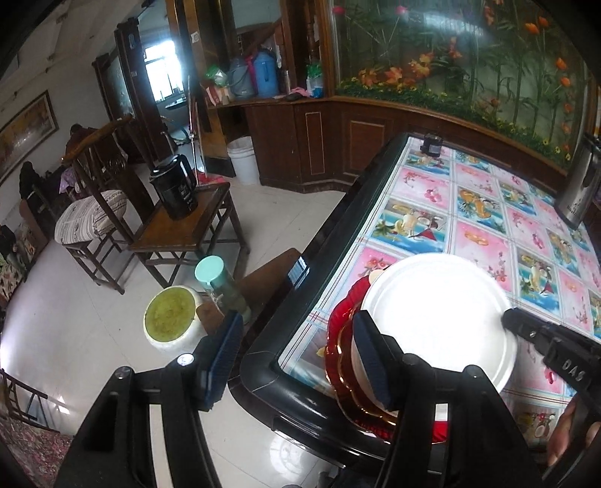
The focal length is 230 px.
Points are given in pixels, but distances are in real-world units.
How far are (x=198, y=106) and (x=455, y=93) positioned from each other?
78.28 inches

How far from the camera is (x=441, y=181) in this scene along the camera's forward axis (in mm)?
452

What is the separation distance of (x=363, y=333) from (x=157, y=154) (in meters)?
3.615

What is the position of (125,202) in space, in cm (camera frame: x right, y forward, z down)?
(-99.2, 103.5, -29.7)

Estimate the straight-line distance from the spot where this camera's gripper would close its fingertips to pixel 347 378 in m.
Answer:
0.117

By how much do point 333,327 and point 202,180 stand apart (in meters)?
2.240

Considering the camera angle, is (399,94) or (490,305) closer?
(490,305)

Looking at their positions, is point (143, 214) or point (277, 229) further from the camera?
point (277, 229)

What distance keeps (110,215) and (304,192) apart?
4.370ft

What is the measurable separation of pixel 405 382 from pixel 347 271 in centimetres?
25.5

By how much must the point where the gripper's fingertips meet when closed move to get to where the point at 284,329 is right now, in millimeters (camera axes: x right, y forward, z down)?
(-16, 135, 56)

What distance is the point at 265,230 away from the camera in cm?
149.5

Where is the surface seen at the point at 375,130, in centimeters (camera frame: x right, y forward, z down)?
(48.3, 124.6, -76.9)

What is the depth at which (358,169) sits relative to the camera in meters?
1.524

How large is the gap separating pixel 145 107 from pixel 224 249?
2837 millimetres

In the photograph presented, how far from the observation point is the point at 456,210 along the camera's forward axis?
0.383 metres

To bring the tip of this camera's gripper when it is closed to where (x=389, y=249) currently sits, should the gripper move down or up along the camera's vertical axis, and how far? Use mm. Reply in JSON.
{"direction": "up", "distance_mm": 42}

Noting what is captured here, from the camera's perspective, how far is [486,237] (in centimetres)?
32.7

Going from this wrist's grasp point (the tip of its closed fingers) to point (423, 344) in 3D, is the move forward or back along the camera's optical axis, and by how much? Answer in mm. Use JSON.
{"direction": "forward", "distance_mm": 24}

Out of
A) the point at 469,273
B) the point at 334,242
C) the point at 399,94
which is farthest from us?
the point at 399,94

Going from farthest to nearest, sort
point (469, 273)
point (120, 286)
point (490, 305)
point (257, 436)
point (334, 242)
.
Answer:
point (120, 286), point (257, 436), point (334, 242), point (469, 273), point (490, 305)

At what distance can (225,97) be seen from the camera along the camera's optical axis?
1.428 metres

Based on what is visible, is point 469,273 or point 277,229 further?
point 277,229

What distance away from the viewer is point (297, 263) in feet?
1.135

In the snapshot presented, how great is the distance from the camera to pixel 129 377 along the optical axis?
0.057 metres

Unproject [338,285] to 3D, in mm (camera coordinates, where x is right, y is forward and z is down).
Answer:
(53, 302, 42)

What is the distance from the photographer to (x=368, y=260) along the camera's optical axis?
0.326 m
